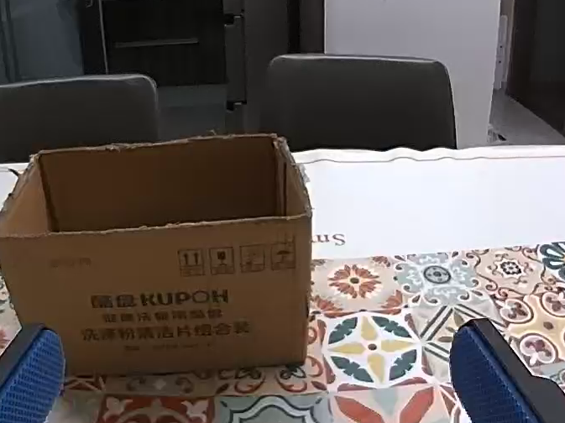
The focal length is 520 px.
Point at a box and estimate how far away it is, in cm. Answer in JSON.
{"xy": [160, 258], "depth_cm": 35.3}
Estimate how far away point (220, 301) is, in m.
0.377
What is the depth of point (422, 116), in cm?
95.9
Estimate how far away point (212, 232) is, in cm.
34.7
